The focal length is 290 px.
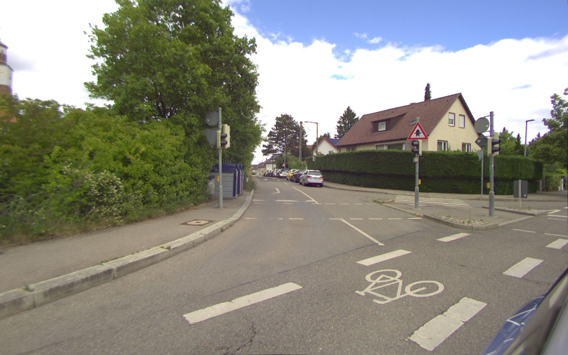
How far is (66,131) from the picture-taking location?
28.3 ft

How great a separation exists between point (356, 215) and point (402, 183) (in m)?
14.2

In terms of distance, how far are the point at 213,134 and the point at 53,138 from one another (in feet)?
16.6

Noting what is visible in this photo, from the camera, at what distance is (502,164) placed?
21502 millimetres

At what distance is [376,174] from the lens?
23979mm

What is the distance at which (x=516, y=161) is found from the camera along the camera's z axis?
868 inches

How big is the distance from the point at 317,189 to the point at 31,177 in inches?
662

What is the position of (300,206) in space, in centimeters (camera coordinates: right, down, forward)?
(88, 133, 1270)

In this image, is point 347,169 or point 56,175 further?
point 347,169

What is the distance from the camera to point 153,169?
9.05 meters

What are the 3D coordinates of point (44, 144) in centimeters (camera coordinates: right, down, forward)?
(-589, -72, 733)

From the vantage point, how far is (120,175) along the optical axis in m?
8.19

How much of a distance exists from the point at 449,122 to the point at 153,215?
30279 mm

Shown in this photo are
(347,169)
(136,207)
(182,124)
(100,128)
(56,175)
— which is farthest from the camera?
(347,169)

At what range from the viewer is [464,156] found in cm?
2099

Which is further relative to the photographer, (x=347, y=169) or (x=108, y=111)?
(x=347, y=169)

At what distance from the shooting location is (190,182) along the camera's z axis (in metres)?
10.9

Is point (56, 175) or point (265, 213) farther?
point (265, 213)

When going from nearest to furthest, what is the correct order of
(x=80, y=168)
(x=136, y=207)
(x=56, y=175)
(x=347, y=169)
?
(x=56, y=175) → (x=80, y=168) → (x=136, y=207) → (x=347, y=169)

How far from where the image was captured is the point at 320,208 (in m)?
12.0

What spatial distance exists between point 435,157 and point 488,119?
426 inches

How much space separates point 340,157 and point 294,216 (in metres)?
19.5

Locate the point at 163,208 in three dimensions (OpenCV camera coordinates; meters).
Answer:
(-3.59, 1.01, 9.03)
